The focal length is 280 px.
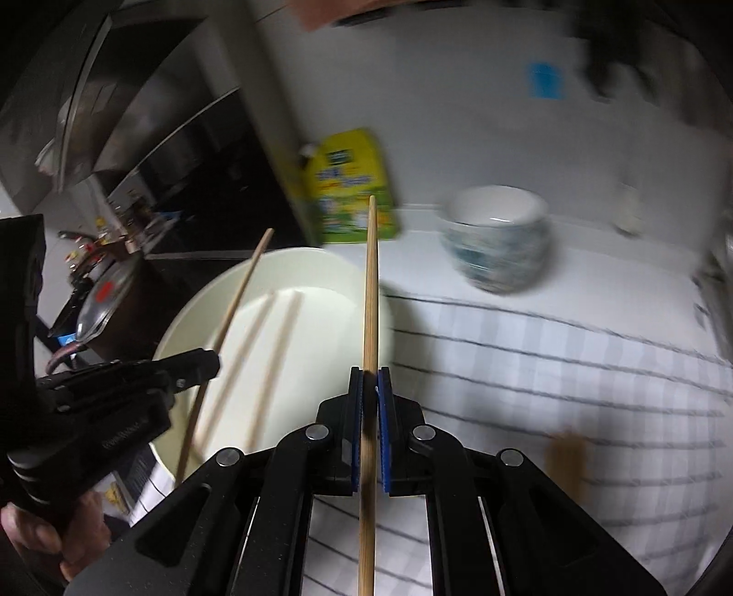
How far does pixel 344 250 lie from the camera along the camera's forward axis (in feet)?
1.47

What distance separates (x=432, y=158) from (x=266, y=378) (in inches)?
13.64

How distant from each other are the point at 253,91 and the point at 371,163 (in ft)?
0.67

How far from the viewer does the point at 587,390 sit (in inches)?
8.14

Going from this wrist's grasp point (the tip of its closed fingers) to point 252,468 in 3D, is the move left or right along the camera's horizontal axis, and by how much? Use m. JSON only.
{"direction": "left", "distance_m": 0.034}

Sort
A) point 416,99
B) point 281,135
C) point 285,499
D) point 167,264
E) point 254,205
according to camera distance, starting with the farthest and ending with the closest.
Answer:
point 167,264, point 254,205, point 281,135, point 416,99, point 285,499

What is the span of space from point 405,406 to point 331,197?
39.0 centimetres

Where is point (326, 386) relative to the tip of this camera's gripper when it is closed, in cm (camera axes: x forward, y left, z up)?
(13.8, 4.1, -3.6)

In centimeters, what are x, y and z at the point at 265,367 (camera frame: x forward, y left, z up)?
(30.1, 11.7, -6.2)

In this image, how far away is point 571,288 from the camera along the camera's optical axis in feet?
0.94

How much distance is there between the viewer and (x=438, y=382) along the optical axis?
263 mm

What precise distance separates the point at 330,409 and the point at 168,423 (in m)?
0.08

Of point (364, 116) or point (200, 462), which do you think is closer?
point (200, 462)

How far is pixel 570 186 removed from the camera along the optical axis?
0.27 m

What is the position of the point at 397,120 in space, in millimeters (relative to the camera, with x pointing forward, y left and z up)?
(308, -39, 253)

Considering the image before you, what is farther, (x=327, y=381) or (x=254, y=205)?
(x=254, y=205)

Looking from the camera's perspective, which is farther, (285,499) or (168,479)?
(168,479)

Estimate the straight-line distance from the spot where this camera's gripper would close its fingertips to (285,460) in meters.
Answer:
0.07

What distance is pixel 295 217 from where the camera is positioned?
1.337 feet

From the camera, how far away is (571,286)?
0.943ft

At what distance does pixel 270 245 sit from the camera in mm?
478

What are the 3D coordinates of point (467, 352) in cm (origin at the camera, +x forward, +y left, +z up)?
(27.0, -10.0, -4.0)

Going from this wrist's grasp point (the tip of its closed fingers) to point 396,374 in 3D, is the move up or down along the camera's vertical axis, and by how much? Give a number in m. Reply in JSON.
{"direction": "down", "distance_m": 0.026}

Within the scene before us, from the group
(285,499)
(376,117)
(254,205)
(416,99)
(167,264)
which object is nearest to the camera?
(285,499)

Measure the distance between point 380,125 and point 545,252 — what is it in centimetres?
28.7

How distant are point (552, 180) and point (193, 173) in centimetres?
58.3

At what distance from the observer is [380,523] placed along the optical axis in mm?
191
